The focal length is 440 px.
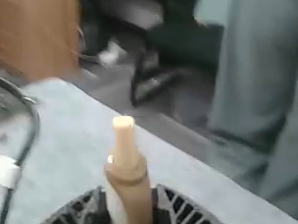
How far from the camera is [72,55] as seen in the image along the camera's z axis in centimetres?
204.5

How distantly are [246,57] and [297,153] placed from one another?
0.181 m

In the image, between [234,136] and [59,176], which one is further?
[234,136]

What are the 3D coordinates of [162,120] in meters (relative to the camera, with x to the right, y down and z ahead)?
(0.054, 0.034, 1.801)

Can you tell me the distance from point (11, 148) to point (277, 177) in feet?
1.458

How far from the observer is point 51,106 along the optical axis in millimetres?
707

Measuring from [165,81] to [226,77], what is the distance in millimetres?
1180

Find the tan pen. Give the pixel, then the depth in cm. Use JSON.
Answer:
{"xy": [126, 176], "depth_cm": 11.7}

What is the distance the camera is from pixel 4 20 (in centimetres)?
191.5

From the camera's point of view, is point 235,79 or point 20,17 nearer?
point 235,79

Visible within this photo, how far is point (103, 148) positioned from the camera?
631 millimetres

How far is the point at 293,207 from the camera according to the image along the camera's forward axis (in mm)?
759

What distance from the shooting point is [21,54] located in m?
1.926

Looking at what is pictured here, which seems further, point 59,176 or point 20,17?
point 20,17

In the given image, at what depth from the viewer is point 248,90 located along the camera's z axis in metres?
0.776

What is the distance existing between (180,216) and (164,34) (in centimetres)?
155.7

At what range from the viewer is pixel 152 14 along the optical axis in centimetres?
217.5

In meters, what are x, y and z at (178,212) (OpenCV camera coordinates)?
(0.008, 0.027, 0.119)
